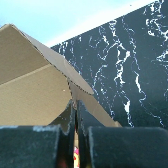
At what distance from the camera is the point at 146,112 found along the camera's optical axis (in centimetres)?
30.0

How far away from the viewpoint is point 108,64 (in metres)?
0.413

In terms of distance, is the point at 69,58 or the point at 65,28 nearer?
the point at 69,58

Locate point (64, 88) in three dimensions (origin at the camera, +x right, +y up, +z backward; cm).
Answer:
(-2.5, -0.5, -17.6)

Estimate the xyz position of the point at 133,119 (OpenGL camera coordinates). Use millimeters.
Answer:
(108, -78, -305)

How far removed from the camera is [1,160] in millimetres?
28

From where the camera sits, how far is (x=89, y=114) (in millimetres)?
101

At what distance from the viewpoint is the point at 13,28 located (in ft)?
0.357

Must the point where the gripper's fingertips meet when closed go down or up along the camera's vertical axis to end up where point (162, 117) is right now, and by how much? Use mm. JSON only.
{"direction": "down", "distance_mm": 47}

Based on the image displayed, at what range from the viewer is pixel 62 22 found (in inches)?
21.51

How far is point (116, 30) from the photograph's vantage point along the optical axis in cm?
47.1

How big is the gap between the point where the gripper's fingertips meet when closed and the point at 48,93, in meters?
0.057

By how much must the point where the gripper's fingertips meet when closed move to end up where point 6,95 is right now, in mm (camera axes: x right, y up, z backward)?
(-105, 5, -47)

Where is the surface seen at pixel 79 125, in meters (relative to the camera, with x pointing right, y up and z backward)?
(-0.002, -0.025, -0.081)

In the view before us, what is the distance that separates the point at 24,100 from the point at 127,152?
20.1cm

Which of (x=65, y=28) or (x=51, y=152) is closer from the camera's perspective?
(x=51, y=152)

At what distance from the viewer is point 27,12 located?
507mm

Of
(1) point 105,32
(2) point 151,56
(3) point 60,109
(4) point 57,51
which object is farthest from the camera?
(4) point 57,51

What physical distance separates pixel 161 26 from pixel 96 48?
0.198m

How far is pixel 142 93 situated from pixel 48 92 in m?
0.230

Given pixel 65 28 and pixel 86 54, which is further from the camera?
pixel 65 28

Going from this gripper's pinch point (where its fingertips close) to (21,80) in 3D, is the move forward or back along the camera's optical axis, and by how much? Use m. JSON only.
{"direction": "forward", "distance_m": 0.022}

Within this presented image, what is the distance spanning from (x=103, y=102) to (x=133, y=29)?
0.255 meters

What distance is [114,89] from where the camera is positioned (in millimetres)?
362

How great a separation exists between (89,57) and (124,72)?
0.466ft

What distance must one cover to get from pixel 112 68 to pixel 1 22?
1.581 ft

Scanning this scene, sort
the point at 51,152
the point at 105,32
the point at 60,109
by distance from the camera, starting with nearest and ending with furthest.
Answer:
the point at 51,152, the point at 60,109, the point at 105,32
